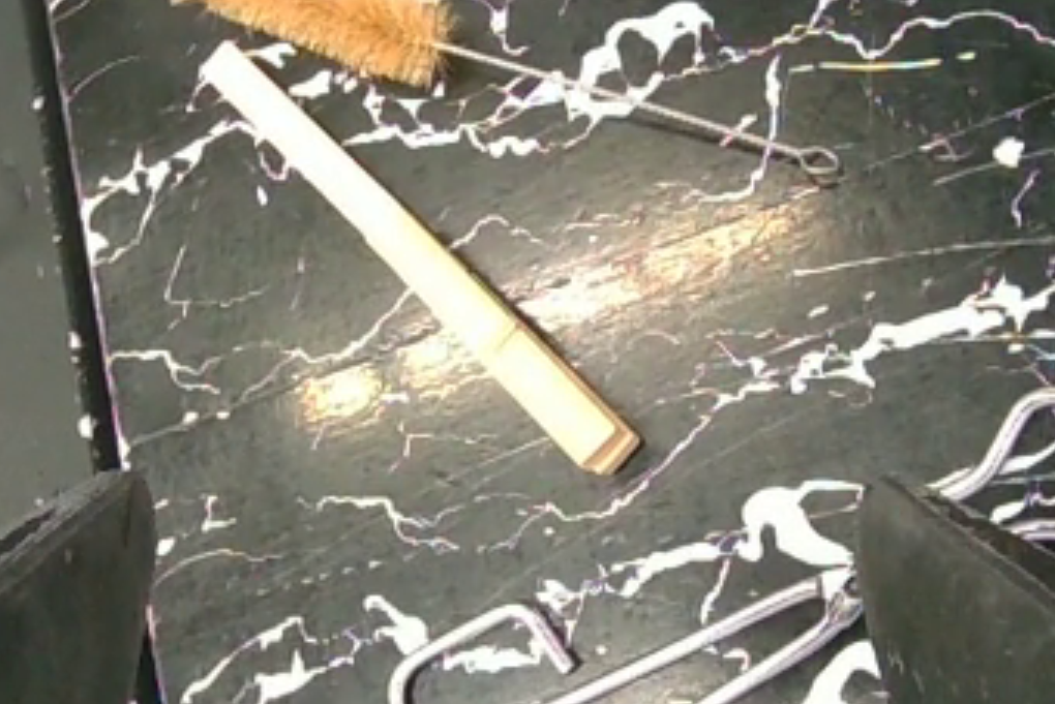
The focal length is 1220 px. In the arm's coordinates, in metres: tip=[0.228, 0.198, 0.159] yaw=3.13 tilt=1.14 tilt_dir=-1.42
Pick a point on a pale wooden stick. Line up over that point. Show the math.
Pale wooden stick: pixel (535, 376)
Spot straight below the gripper: (730, 571)
Offset right in the image ≈ -0.043 m
Offset up in the image ≈ 0.048 m
Image right, in the arm's axes = (cos(yaw), sin(yaw)) = (cos(3.13), sin(3.13)) = (-1.000, 0.012)
Image up, in the arm's axes = (-sin(yaw), cos(yaw)) = (-0.012, -1.000)
Move = offset right · image right + offset up · image up = -0.043 · (-1.000, 0.012) + 0.048 · (-0.012, -1.000) = (0.042, -0.049) m
New position = tip + move = (0.228, 0.198) + (0.042, -0.049) = (0.270, 0.149) m
Distance to move = √(0.042² + (-0.049)²) = 0.065 m
Lined up already (within 0.02 m)? 0.065 ≥ 0.02, so no
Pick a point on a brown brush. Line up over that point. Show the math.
Brown brush: pixel (367, 23)
Spot straight below the gripper: (730, 571)
Offset right in the image ≈ -0.089 m
Offset up in the image ≈ 0.150 m
Image right, in the arm's axes = (cos(yaw), sin(yaw)) = (cos(3.13), sin(3.13)) = (-1.000, 0.012)
Image up, in the arm's axes = (-sin(yaw), cos(yaw)) = (-0.012, -1.000)
Move = offset right · image right + offset up · image up = -0.089 · (-1.000, 0.012) + 0.150 · (-0.012, -1.000) = (0.087, -0.151) m
New position = tip + move = (0.228, 0.198) + (0.087, -0.151) = (0.315, 0.047) m
Distance to move = √(0.087² + (-0.151)²) = 0.174 m
Lined up already (within 0.02 m)? 0.174 ≥ 0.02, so no
